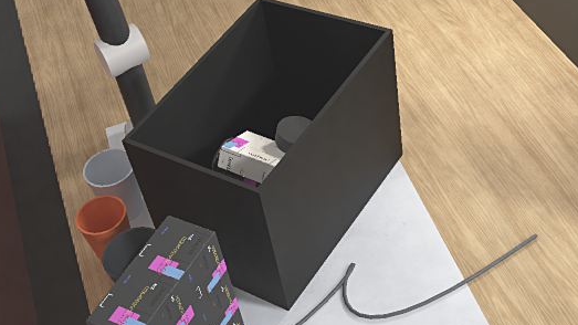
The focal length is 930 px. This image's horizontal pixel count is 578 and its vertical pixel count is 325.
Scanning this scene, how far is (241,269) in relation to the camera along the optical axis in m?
1.16

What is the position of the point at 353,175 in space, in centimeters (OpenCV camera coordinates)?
(8.2, 1.6, 120.3)

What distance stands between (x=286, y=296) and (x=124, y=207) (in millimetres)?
243

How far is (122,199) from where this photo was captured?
1.27 metres

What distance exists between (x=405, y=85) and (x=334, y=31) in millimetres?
241

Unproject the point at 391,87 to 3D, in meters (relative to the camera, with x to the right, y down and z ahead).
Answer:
(0.132, -0.096, 1.222)

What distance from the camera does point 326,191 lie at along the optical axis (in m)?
1.15

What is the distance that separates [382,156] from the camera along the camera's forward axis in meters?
1.27

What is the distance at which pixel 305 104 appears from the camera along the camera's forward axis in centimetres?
135.8

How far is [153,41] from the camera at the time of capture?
1599 mm

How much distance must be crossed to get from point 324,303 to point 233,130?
0.28 m

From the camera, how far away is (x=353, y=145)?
1.18m

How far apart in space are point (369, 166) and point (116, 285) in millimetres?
420

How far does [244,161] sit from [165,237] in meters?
0.17

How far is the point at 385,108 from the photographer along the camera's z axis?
122.4 centimetres

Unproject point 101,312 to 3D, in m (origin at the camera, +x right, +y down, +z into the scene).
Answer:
(-0.190, 0.152, 0.933)

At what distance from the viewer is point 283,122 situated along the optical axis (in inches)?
45.57
